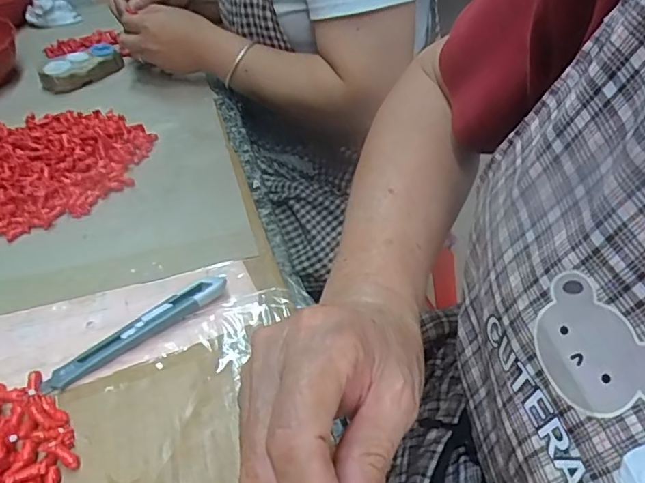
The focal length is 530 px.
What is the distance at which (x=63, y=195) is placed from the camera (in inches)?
18.52

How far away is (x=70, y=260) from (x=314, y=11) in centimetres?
33.1

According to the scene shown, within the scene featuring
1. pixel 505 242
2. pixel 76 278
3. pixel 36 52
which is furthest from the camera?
pixel 36 52

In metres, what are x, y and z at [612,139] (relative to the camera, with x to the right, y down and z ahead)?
(0.105, -0.037, 0.192)

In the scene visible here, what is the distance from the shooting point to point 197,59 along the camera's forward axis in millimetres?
619

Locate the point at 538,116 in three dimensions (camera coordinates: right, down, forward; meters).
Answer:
(0.097, -0.057, 0.239)

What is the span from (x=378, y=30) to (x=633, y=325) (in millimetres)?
405

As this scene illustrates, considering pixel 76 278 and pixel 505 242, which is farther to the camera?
pixel 76 278

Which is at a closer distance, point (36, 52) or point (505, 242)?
point (505, 242)

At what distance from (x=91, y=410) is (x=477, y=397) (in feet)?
0.717

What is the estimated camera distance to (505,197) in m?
0.241

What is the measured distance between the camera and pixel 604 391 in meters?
0.180

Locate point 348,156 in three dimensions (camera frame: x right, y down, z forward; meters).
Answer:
(0.034, -0.109, 0.677)

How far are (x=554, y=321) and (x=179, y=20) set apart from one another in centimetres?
54.9

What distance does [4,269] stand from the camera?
40.6 cm

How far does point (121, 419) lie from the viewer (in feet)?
1.000

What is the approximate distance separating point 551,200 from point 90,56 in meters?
0.645

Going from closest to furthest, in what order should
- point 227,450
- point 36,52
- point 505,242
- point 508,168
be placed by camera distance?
point 505,242 → point 508,168 → point 227,450 → point 36,52

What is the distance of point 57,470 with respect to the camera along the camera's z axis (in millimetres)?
277

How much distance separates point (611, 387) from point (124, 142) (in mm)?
491

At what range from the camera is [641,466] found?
0.166m

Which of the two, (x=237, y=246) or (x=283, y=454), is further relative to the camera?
(x=237, y=246)

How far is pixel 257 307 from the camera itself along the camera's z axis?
1.176 feet
